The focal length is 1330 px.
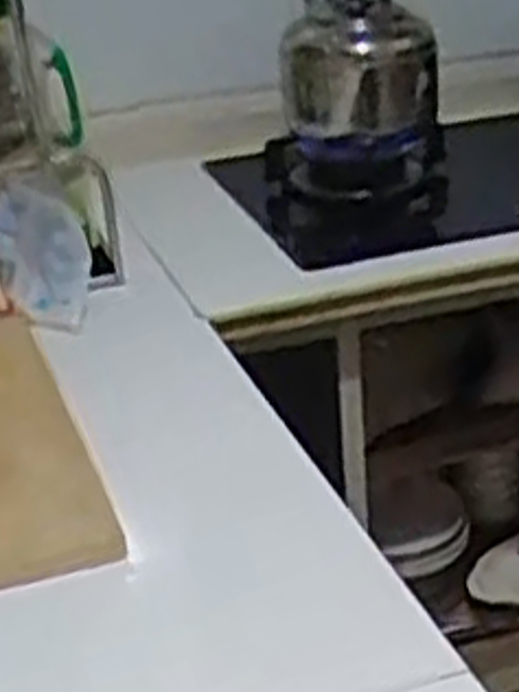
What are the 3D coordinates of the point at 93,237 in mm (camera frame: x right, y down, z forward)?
(-183, -118, 1536)

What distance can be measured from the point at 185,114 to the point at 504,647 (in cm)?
88.4

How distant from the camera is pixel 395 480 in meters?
1.931

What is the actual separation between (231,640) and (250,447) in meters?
0.284

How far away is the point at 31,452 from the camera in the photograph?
1.113m

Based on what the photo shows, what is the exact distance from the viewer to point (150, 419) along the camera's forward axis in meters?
1.718

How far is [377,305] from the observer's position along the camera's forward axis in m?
1.562

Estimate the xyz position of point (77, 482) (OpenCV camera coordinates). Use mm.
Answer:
(-145, 111, 1084)

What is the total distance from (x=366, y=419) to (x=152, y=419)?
0.274 m

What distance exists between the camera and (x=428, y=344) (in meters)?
1.678

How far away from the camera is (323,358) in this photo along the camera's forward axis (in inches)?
62.52

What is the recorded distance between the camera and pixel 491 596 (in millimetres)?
1935

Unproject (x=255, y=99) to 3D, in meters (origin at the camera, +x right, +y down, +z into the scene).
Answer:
(-0.002, -0.322, 1.819)

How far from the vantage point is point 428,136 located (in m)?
1.828

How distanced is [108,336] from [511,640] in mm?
781

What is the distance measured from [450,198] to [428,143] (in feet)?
0.265

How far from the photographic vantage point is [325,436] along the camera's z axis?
1669 millimetres

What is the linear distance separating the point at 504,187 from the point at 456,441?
35.8 cm
